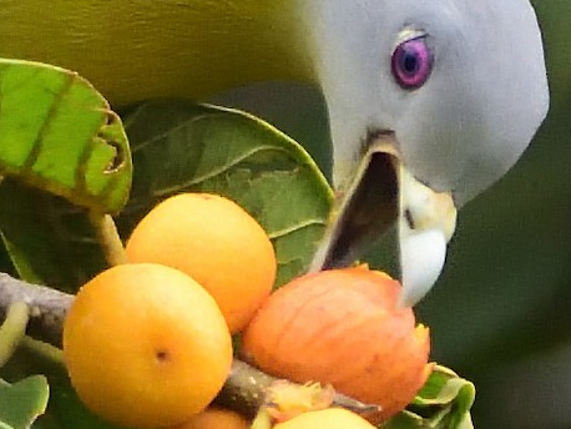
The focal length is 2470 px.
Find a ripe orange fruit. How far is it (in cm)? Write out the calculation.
Position in the image: (343, 337)
Edge pixels: (257, 313), (429, 362)
Size in pixels = sqrt((429 - 257)**2 + (362 - 313)**2) = 179 px
Physical size ~ 2.4 cm
Depth = focal length * physical size / size in pixels = 2470 * 2.4 / 179 = 33.1 cm
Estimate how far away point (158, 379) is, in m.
0.311
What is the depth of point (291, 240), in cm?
40.3
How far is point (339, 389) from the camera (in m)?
0.327
